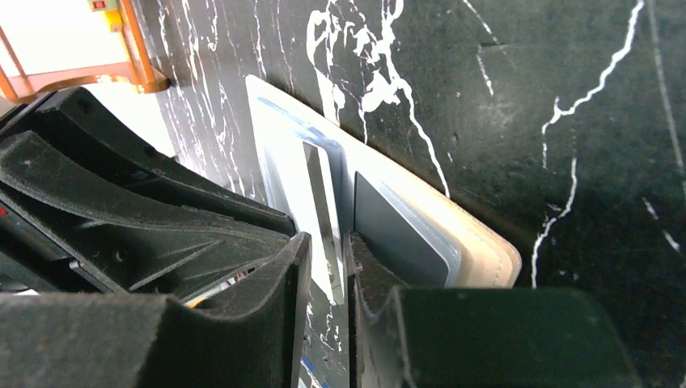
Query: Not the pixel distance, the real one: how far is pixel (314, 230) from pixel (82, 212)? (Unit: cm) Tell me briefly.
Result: The actual distance between pixel (314, 230) and pixel (82, 212) is close to 9.5 centimetres.
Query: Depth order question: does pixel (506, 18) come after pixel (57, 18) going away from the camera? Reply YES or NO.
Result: NO
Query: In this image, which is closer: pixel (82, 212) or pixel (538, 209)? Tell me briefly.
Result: Comparing how far pixel (82, 212) and pixel (538, 209) are from the camera, the nearer is pixel (538, 209).
